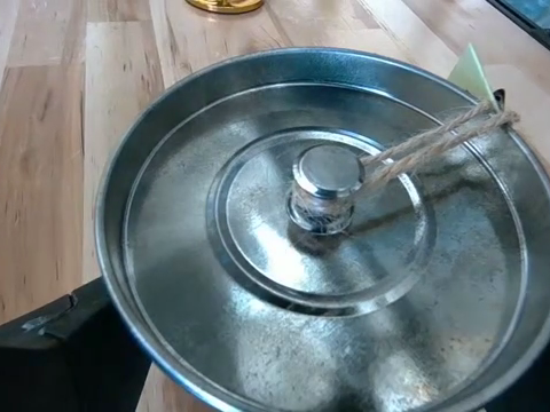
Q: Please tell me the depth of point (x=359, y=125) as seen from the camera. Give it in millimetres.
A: Roughly 110 millimetres from the viewpoint.
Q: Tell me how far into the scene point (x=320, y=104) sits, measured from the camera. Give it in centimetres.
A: The depth is 11 centimetres.
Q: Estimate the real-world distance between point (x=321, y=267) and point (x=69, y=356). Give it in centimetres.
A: 5 centimetres
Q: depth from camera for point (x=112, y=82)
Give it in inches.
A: The depth is 9 inches.
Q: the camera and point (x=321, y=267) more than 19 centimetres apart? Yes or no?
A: no
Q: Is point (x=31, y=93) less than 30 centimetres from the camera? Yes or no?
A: yes
